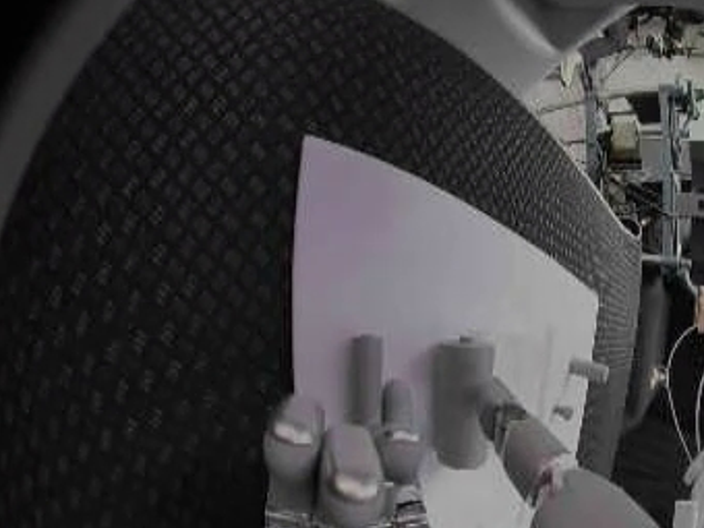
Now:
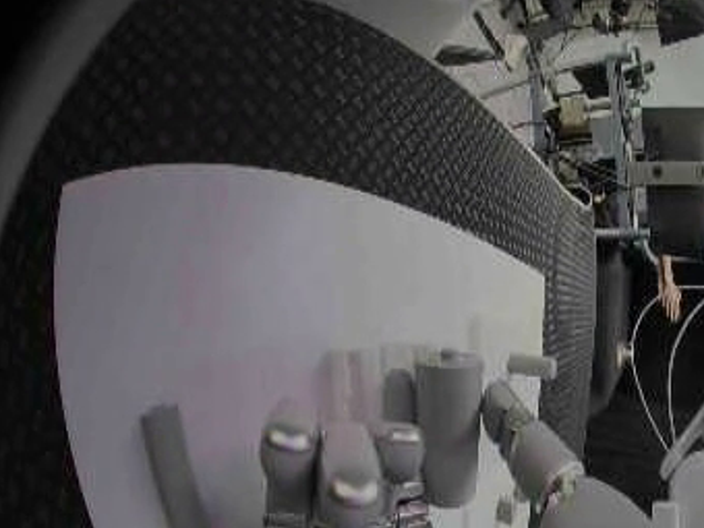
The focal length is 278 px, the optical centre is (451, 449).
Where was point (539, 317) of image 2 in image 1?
[591, 331]
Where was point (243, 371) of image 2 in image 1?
[415, 328]
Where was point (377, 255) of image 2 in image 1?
[497, 268]
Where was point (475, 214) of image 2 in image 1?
[554, 243]
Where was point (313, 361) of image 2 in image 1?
[456, 333]
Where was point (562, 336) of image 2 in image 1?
[606, 352]
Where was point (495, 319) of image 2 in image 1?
[563, 328]
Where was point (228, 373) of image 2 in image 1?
[406, 327]
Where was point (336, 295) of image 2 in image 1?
[473, 290]
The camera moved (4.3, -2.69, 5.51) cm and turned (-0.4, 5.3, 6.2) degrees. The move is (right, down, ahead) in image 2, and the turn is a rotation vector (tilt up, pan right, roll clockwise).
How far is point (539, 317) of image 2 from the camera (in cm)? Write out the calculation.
Same point in image 1: (591, 331)
Lens distortion: too large to triangulate
Estimated depth ≈ 30.3 cm
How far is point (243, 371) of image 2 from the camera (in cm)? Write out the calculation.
Same point in image 1: (415, 328)
Lens distortion: too large to triangulate
Estimated depth ≈ 8.9 cm
